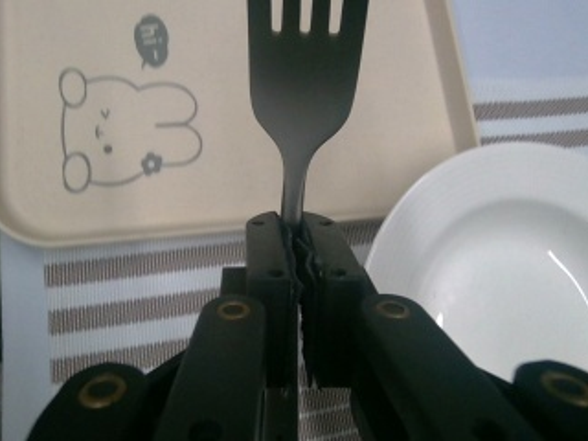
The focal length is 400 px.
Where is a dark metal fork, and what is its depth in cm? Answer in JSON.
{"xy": [305, 94], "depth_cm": 9.4}
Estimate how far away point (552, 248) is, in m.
0.229
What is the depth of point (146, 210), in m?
0.206
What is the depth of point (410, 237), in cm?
19.7
